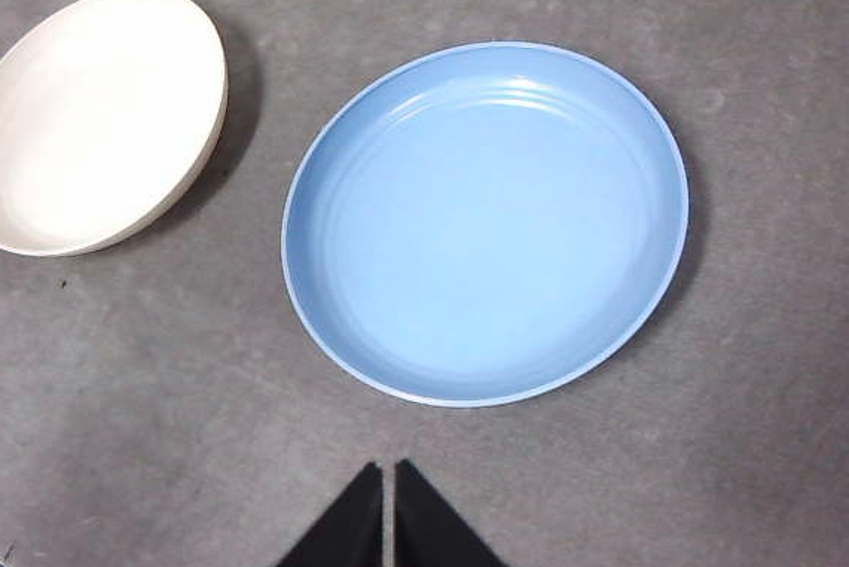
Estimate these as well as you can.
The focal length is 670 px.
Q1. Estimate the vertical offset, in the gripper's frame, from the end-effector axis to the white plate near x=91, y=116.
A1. 37 mm up.

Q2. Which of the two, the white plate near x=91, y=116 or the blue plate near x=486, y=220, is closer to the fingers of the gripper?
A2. The blue plate.

